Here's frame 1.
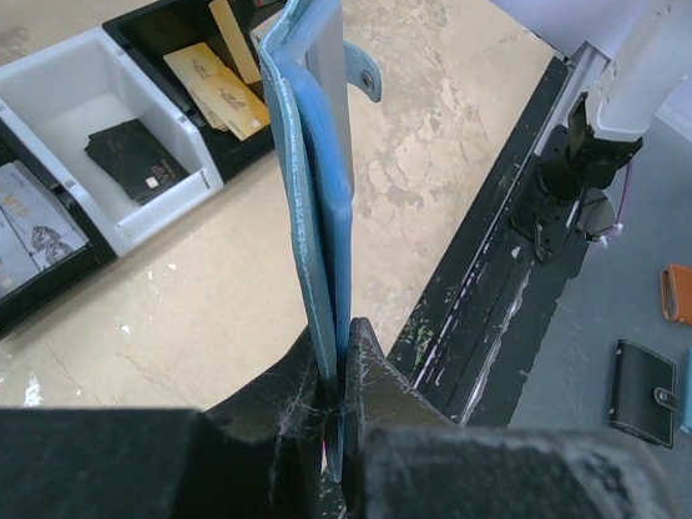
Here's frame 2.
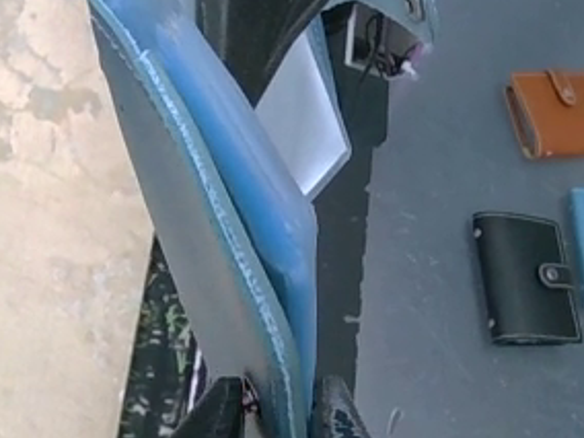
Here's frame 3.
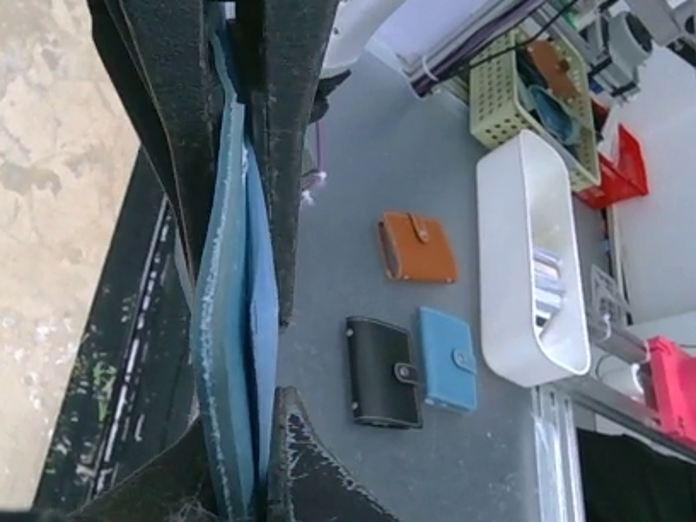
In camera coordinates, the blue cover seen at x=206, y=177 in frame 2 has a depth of 125 mm.
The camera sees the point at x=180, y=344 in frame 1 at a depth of 464 mm.
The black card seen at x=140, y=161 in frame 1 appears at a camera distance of 502 mm.
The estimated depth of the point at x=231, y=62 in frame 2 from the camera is 169 mm.
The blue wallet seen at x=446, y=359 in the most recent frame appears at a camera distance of 717 mm.
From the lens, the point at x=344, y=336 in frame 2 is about 550 mm away.
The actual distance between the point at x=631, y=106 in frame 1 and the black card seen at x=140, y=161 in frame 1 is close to 496 mm.
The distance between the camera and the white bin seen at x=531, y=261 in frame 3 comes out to 790 mm.
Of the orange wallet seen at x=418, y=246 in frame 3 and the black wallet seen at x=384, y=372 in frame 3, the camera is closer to the black wallet.
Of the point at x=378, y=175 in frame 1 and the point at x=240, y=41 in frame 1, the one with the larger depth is the point at x=378, y=175 in frame 1.
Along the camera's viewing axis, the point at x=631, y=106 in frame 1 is 457 mm out.
